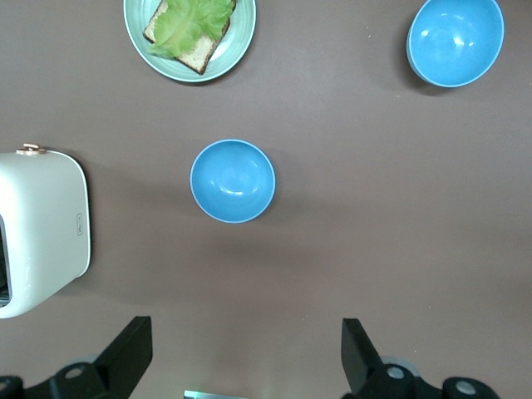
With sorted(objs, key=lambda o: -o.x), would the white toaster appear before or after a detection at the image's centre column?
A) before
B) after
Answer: B
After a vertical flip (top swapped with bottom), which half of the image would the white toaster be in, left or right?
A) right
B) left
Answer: B
